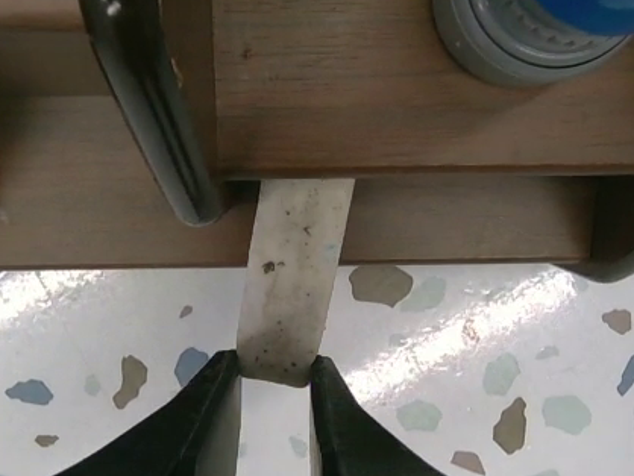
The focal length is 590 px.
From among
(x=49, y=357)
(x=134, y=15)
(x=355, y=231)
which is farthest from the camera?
(x=49, y=357)

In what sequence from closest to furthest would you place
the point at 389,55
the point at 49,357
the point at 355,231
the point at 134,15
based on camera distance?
the point at 134,15 → the point at 389,55 → the point at 355,231 → the point at 49,357

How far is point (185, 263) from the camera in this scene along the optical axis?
6.11 inches

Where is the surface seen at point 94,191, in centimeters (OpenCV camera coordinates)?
(-5.7, -1.2, 15.1)

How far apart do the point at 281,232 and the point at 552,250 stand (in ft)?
0.248

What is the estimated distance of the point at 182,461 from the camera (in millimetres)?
80

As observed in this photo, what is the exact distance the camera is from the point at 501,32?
0.092 metres

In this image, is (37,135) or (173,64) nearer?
(173,64)

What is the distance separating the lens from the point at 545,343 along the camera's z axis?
20.5 centimetres

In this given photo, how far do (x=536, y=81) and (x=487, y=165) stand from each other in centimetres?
1.9

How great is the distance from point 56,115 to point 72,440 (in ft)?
0.385

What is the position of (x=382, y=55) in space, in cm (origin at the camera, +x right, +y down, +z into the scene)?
(1.2, -3.3, 10.9)

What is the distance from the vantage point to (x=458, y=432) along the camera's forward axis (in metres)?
0.207

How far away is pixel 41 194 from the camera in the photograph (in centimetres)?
15.1

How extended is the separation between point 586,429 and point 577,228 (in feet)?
0.303

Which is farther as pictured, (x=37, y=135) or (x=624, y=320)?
(x=624, y=320)

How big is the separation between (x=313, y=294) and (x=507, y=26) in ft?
0.225

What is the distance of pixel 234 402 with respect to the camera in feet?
0.440

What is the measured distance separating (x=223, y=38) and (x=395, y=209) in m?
0.066

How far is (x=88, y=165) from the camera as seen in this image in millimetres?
150

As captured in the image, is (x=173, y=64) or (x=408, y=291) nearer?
(x=173, y=64)

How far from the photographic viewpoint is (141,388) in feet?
0.661

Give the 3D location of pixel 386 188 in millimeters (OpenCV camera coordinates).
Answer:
(18, -13, 154)
